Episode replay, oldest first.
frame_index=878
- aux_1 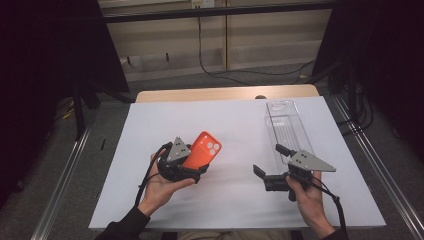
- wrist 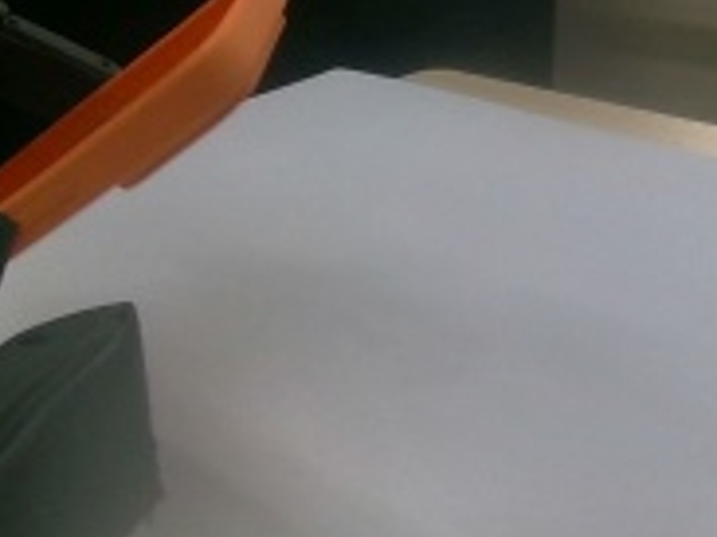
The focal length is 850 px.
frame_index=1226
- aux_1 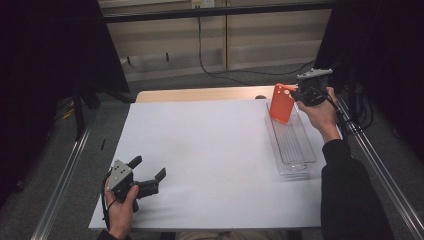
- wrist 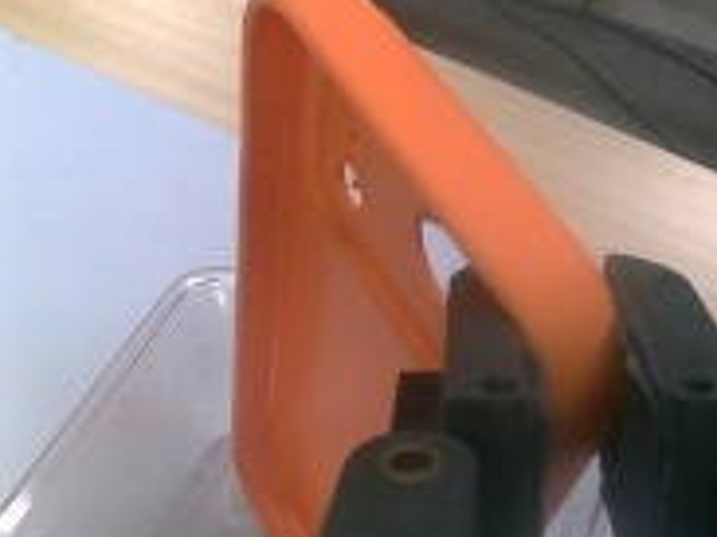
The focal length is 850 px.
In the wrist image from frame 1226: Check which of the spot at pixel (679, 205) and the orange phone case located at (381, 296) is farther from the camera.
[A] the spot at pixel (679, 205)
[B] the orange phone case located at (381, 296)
[A] the spot at pixel (679, 205)
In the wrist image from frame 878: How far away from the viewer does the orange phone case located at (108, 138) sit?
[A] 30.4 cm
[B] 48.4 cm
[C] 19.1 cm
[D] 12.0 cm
[C] 19.1 cm
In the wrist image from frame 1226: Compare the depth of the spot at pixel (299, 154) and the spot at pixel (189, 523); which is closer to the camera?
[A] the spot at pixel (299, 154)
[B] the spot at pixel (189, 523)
[A] the spot at pixel (299, 154)
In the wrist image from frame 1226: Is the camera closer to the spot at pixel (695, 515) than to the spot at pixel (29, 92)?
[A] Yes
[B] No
[A] Yes
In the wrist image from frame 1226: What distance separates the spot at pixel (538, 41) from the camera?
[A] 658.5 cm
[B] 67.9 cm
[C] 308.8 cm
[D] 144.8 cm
[D] 144.8 cm
